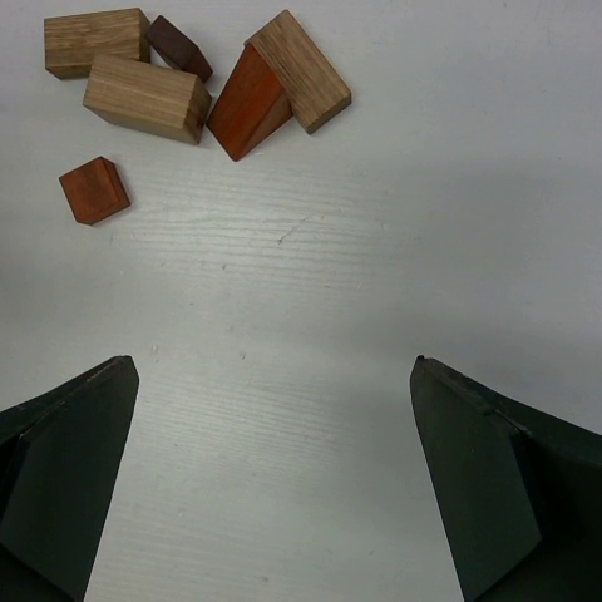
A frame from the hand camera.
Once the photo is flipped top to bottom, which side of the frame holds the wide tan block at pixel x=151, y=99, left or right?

left

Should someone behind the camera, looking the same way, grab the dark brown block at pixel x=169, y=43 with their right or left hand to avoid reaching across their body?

left

